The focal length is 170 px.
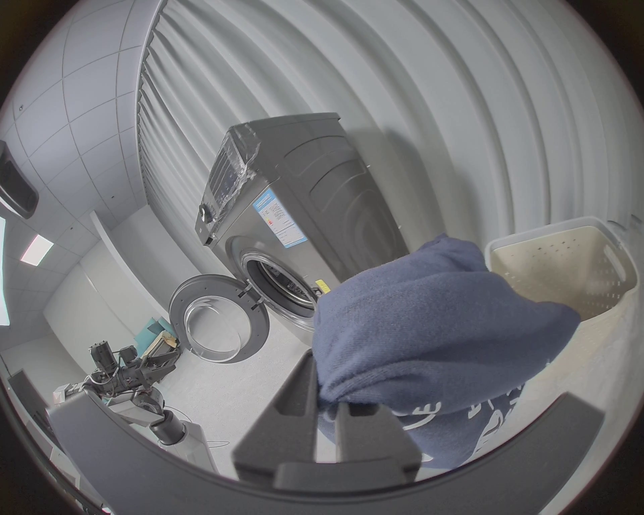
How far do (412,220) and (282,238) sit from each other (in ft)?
2.082

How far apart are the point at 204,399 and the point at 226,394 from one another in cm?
33.3

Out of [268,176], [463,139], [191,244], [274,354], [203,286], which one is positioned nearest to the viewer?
[268,176]

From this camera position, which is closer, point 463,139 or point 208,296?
point 463,139

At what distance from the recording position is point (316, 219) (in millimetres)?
317

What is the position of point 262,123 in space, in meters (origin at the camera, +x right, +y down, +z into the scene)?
(-0.110, -0.248, 0.266)

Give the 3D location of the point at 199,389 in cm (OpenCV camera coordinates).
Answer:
(-108.3, 118.4, 109.6)

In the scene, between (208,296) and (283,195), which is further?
(208,296)

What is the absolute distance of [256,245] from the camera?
1.439ft

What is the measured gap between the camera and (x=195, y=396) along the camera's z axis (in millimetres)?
1042

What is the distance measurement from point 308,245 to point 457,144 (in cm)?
67.8

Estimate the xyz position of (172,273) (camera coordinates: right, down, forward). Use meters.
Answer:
(-3.394, 0.385, 3.186)

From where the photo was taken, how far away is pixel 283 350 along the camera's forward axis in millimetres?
1014

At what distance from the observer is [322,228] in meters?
0.323

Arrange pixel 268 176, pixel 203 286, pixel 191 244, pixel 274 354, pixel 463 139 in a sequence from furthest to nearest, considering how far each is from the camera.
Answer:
pixel 191 244
pixel 274 354
pixel 203 286
pixel 463 139
pixel 268 176

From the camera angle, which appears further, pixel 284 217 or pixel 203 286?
pixel 203 286

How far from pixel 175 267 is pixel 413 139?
15.240 ft

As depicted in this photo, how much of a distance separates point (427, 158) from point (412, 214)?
26.2cm

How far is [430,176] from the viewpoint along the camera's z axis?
1.773 feet

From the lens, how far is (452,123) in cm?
42.6

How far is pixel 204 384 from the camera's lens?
1.121 metres

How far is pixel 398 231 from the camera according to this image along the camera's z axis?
598 millimetres

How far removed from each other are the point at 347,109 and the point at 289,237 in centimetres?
60.0
